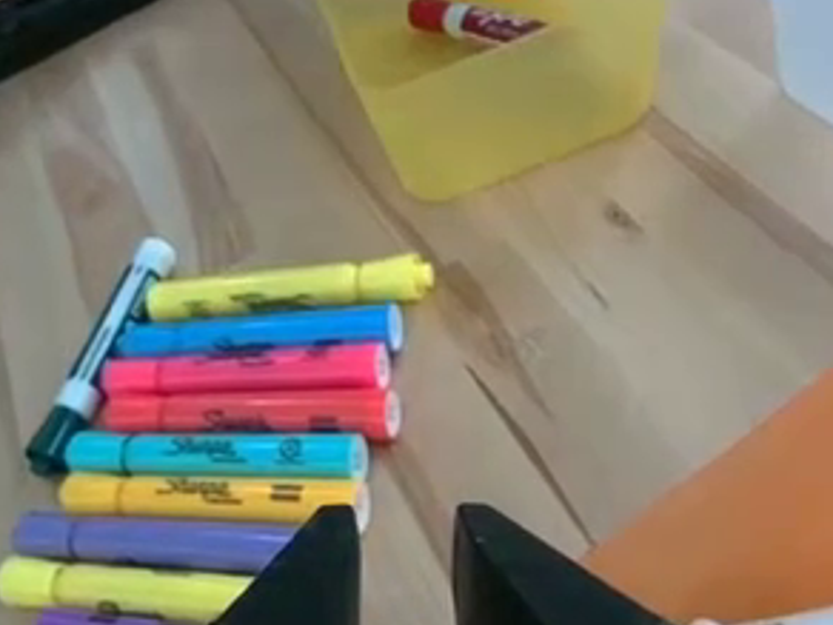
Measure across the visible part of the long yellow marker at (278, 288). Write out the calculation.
Real size ~ 12.6 cm
Edges: (145, 299), (433, 276)
Apparent size = sqrt((433 - 145)**2 + (299 - 276)**2) = 289 px
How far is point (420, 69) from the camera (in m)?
0.47
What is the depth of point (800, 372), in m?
0.30
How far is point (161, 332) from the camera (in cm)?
38.7
